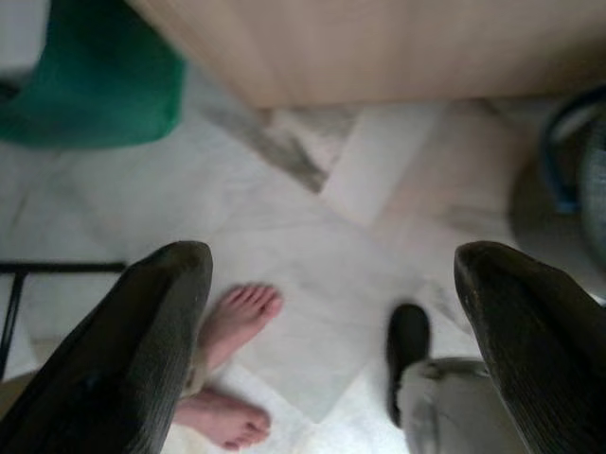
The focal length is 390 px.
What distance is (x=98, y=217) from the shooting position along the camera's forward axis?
83.6cm

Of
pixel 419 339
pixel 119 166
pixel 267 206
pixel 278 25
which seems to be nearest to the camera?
pixel 278 25

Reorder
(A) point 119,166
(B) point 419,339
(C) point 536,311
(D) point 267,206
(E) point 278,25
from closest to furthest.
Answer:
(C) point 536,311, (E) point 278,25, (B) point 419,339, (D) point 267,206, (A) point 119,166

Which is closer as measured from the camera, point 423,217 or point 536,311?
point 536,311

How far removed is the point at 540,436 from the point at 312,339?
0.633 m

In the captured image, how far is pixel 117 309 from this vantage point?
65 mm

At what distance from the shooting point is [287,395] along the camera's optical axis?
0.680 metres

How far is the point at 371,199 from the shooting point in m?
0.674

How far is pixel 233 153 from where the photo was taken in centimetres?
72.1

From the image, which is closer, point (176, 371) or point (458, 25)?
point (176, 371)

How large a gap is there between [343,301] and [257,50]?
430mm

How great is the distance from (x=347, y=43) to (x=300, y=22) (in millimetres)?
64

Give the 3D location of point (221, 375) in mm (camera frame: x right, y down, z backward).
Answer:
(-154, 274, -702)

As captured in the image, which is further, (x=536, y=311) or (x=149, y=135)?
(x=149, y=135)

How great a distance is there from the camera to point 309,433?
0.672m

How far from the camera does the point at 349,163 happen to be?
2.240ft

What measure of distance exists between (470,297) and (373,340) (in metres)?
0.600

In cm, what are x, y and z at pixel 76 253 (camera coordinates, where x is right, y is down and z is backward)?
(-50.3, 5.8, -84.0)

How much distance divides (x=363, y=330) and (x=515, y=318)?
24.19 inches

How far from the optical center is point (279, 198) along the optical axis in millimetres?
700

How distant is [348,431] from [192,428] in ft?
0.939

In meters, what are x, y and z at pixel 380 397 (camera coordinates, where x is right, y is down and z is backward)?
(0.129, 0.293, -0.655)

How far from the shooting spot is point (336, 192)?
0.684 m
